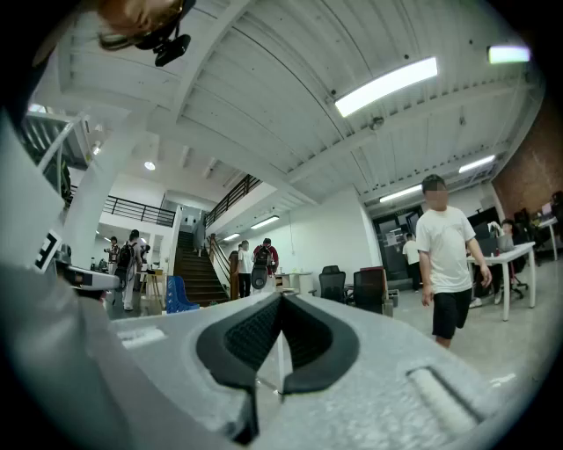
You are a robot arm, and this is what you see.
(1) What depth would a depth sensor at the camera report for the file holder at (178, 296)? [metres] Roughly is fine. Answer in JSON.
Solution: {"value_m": 0.7}
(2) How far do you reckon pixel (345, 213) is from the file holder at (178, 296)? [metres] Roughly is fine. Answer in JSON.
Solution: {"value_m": 3.2}
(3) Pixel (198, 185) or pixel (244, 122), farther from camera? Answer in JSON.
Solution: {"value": "pixel (198, 185)"}
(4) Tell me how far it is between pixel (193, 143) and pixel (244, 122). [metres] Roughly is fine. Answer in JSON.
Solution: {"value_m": 0.8}
